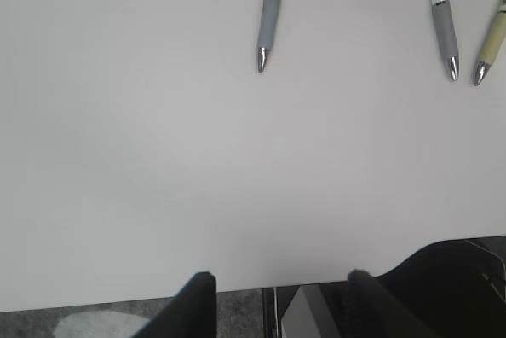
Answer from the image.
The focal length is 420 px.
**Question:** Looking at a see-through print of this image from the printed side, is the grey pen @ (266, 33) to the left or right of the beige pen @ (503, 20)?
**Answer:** left

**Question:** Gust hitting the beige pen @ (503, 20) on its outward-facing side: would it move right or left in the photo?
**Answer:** left

